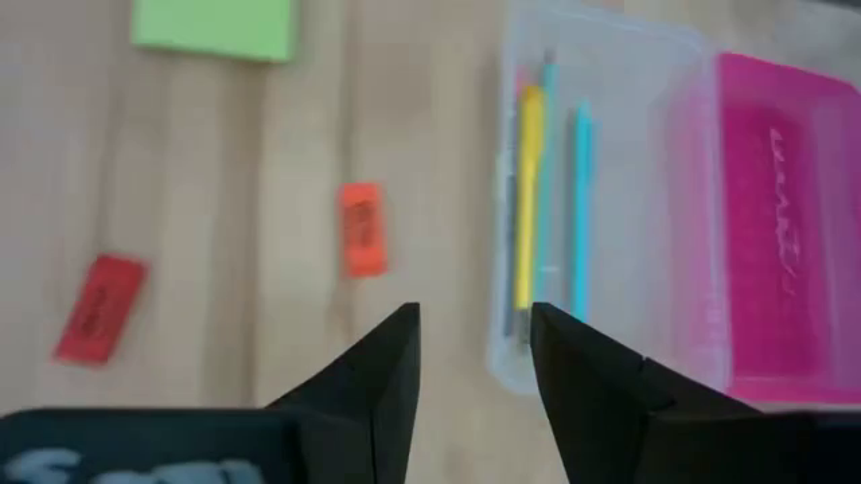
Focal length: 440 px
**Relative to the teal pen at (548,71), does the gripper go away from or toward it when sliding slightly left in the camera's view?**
Away from.

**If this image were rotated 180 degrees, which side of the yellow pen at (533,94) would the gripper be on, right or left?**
Right.

